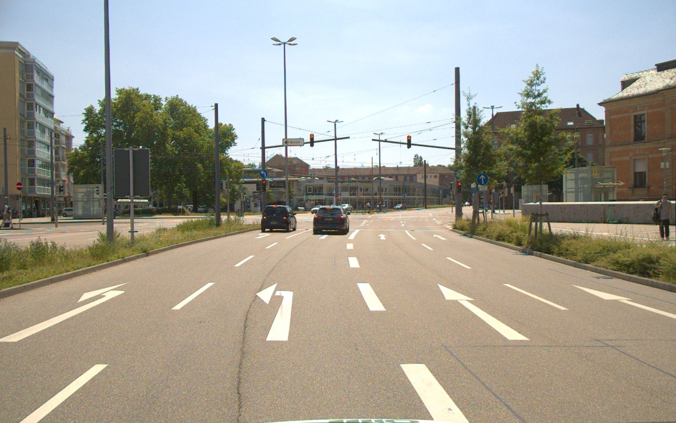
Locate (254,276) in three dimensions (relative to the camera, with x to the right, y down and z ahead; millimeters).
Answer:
(-1965, 1440, 12497)

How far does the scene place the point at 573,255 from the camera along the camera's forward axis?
1610 centimetres

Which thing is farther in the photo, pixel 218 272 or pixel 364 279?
pixel 218 272

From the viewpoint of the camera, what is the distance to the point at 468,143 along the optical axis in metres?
31.7

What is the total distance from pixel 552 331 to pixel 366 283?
189 inches

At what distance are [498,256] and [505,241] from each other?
208 inches

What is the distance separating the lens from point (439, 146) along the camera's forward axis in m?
40.6

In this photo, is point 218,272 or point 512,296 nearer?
point 512,296

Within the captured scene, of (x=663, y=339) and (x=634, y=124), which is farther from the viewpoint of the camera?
(x=634, y=124)

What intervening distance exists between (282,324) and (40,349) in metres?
2.82

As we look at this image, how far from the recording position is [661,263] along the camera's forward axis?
1213 centimetres

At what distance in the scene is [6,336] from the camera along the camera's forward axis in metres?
6.75

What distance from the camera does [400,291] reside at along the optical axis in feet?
34.6

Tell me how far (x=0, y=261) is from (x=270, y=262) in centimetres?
626

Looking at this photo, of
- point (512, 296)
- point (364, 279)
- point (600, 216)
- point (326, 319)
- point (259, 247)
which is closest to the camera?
point (326, 319)

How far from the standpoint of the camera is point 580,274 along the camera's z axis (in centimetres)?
1356

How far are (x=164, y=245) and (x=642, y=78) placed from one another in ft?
175

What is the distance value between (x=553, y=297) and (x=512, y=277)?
273 centimetres

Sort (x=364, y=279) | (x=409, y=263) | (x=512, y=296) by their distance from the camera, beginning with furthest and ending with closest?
(x=409, y=263) > (x=364, y=279) > (x=512, y=296)

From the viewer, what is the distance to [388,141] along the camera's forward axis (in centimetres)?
4044

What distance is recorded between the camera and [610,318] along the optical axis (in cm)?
812

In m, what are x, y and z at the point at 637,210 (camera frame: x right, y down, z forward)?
(17.92, 0.14, 34.71)

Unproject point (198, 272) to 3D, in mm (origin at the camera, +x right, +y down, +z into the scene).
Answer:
(-3362, 1421, 13131)
